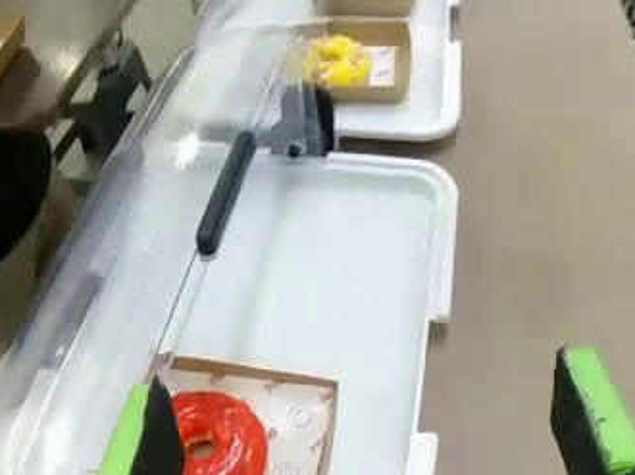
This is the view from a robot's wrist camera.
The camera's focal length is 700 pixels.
When you look at this photo, can you tell me which of the two, pixel (545,12) or pixel (457,125), is positioned farther away from the camera that took it?

pixel (545,12)

Find the depth of pixel (447,185). Give it in meters. Number only.

0.628

Find the distance between pixel (304,222) and the camera. Give it in meters. Number only.

0.637

Find the distance between pixel (628,199) and the camera. Give it in meters. Number only.

0.645

Work out how far pixel (493,41) is from pixel (304,222). Give it in meters. Number only.

0.383

Which of these is closer to the viewer: pixel (493,41) or pixel (362,324)?

pixel (362,324)

